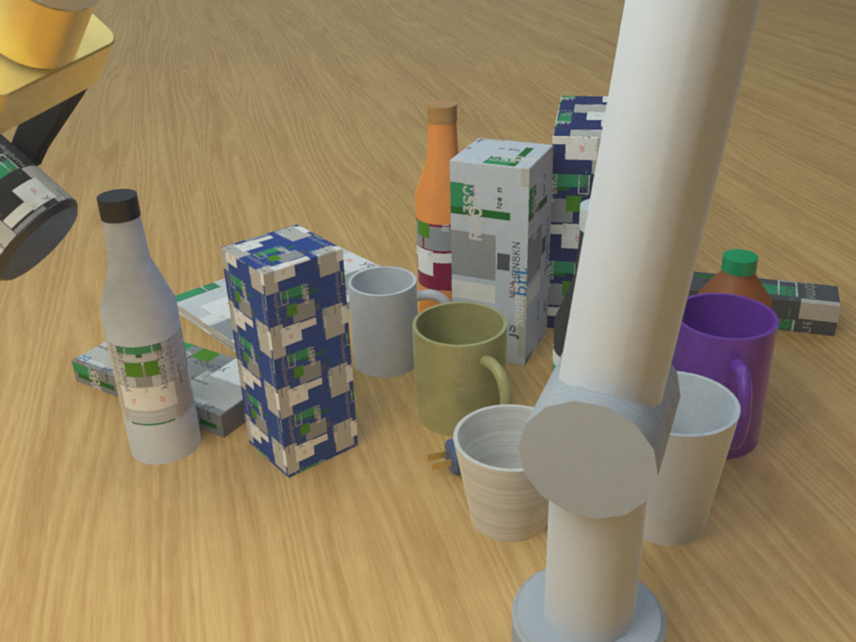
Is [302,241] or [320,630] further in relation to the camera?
[302,241]

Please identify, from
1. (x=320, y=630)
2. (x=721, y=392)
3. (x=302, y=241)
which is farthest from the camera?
(x=302, y=241)

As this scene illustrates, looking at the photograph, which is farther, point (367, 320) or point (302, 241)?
point (367, 320)

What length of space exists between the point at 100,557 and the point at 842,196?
1.08 meters

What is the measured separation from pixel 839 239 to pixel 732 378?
1.748 ft

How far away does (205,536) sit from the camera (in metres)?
0.70

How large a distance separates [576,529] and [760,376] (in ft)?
0.97

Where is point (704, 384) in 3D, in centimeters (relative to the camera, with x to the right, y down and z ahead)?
(20.4, 4.7, 67.8)

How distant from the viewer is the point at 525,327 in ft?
2.90

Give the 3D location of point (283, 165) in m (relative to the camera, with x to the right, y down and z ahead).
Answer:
(-0.233, -0.250, 1.480)

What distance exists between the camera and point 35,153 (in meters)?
0.62

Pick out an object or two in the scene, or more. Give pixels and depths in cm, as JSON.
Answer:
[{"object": "cup", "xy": [496, 489], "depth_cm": 65.2}, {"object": "mug", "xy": [385, 319], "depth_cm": 86.6}]

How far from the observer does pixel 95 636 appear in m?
0.61

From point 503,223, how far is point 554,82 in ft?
3.80

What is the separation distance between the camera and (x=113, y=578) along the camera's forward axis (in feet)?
2.17

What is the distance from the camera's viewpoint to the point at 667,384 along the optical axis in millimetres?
504

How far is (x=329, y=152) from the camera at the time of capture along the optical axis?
1.54 metres

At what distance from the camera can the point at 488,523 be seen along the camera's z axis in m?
0.68
